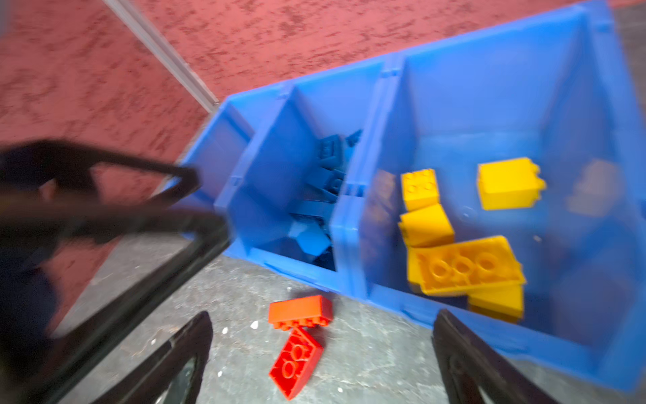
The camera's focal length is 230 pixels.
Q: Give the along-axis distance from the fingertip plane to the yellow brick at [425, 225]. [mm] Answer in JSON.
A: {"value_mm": 123}
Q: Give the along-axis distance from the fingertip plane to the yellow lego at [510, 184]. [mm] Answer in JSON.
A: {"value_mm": 128}
